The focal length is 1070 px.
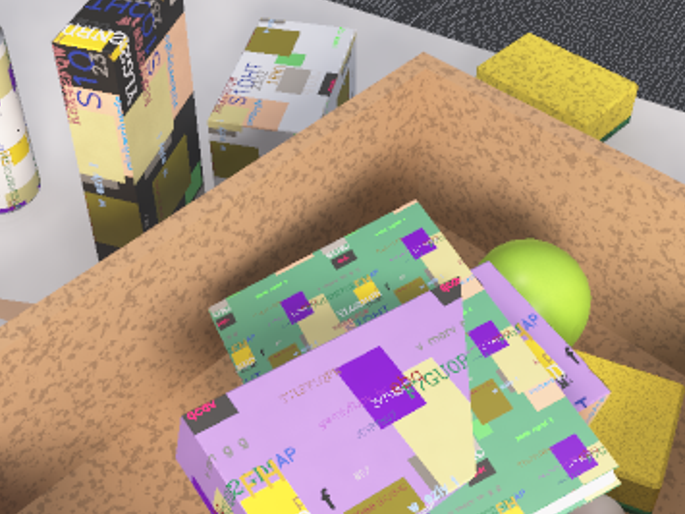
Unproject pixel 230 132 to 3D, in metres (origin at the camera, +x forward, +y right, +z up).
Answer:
(0.696, -0.074, 0.082)

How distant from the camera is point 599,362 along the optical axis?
598 mm

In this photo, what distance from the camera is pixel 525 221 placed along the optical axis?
2.143ft

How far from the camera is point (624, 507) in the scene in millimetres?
565

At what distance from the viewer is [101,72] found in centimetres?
56.0

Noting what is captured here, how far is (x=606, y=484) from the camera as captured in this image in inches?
18.11

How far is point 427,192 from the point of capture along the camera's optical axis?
70.6 centimetres

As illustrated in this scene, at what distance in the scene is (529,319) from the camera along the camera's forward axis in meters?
0.520

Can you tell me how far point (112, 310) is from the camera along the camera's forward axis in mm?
535

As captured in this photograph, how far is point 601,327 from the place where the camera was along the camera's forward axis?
2.148 ft
